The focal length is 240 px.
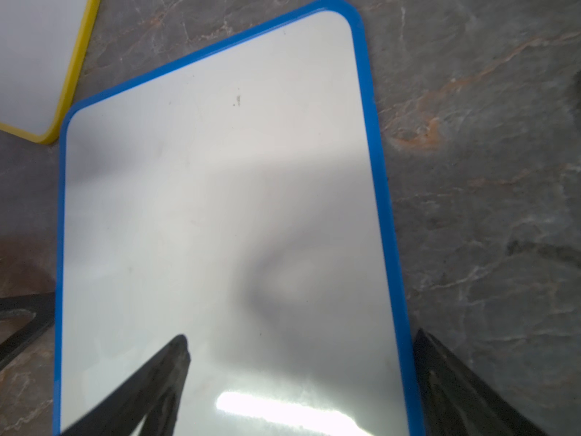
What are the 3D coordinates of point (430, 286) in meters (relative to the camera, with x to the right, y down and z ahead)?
(0.055, 0.025, 0.094)

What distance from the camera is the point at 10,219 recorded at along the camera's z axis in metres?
0.195

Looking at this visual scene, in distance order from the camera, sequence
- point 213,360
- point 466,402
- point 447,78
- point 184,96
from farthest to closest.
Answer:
point 184,96 → point 213,360 → point 447,78 → point 466,402

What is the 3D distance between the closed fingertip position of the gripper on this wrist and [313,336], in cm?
1.3

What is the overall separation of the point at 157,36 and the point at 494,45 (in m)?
0.183

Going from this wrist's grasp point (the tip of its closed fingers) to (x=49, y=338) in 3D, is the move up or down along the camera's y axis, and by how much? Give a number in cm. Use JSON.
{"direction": "down", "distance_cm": 2.5}

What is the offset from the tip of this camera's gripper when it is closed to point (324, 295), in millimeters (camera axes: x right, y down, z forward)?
(11, -18, 11)

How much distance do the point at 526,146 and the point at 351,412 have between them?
117 millimetres

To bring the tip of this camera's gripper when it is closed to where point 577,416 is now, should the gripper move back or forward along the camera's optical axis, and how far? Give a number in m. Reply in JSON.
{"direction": "back", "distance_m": 0.019}

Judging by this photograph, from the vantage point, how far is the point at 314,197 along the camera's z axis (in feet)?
0.364

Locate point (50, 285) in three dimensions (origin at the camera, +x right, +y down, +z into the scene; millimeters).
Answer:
(-163, 42, 172)

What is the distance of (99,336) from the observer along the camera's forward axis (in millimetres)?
152

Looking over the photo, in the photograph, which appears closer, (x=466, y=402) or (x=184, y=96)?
(x=466, y=402)

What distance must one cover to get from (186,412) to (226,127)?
0.138m

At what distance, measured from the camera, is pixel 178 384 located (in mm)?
94

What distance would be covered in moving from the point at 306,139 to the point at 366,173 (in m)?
0.032

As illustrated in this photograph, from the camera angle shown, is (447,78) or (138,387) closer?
(138,387)

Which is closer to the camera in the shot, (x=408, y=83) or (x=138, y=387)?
(x=138, y=387)

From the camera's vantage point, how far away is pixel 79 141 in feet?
0.571

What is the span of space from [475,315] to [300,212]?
0.077 metres

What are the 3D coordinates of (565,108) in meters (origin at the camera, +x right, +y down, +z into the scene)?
(0.099, -0.037, 0.084)

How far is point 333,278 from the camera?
0.106 m

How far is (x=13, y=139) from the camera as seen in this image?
0.669ft

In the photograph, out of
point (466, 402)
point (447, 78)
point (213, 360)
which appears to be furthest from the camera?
point (213, 360)

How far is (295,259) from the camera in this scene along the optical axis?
11.2 cm

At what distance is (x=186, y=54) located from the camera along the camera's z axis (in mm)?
147

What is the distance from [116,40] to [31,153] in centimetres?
10.6
